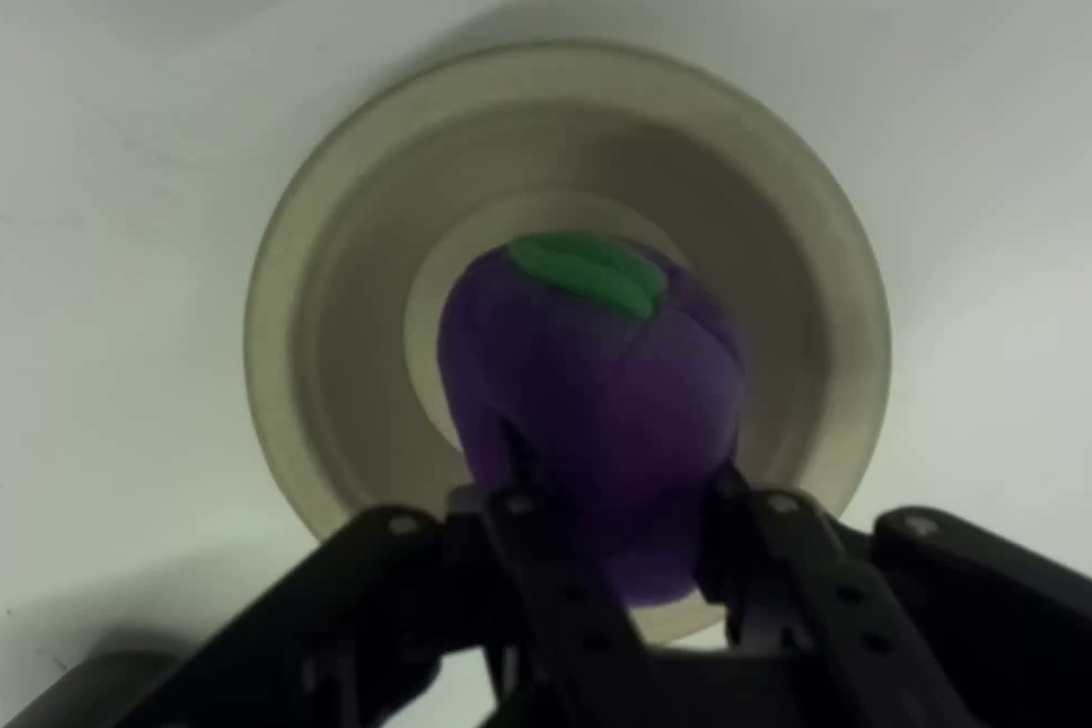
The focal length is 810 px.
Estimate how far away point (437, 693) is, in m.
0.28
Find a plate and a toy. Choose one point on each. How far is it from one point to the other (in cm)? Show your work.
Plate: pixel (276, 335), depth ≈ 21.9 cm
Toy: pixel (597, 379), depth ≈ 14.0 cm
Difference in the image plane ≈ 7.3 cm
Depth difference = 21.9 − 14.0 = 7.9 cm
Straight-line distance = √(difference in the image plane² + depth difference²) = √(7.3² + 7.9²) = 10.8 cm
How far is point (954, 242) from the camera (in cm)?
20.4
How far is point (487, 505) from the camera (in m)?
0.13
